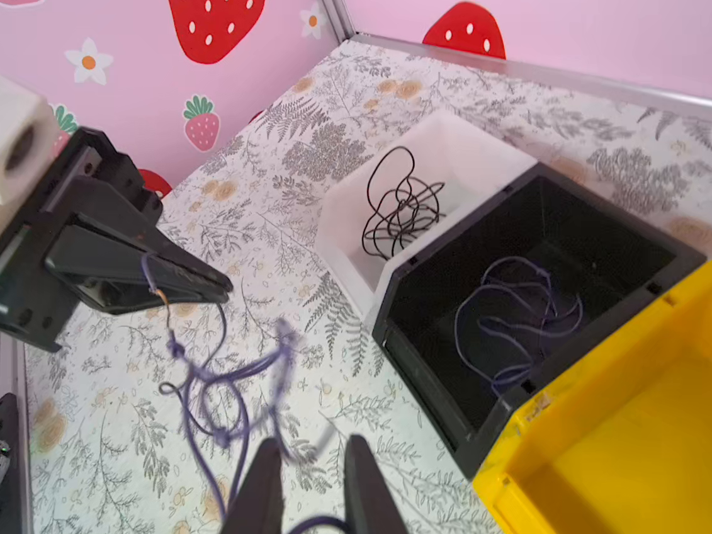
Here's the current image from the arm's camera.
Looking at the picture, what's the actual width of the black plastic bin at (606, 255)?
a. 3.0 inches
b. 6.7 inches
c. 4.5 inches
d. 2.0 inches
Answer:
c
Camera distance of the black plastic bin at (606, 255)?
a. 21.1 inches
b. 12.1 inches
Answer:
b
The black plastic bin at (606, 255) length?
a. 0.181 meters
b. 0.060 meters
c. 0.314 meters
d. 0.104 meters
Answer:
a
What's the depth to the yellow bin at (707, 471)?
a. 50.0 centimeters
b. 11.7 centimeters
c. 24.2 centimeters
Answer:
c
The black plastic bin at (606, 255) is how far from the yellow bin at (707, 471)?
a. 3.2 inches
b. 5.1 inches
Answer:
b
